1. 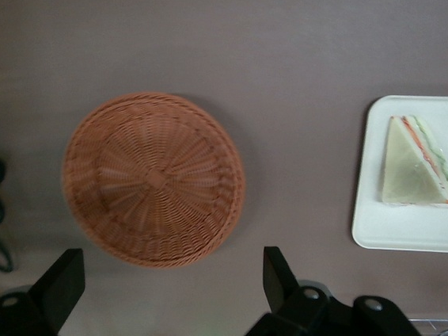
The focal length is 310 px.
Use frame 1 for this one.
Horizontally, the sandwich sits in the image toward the right.
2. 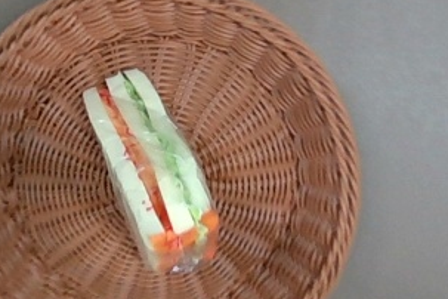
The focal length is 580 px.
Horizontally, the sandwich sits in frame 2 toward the left.
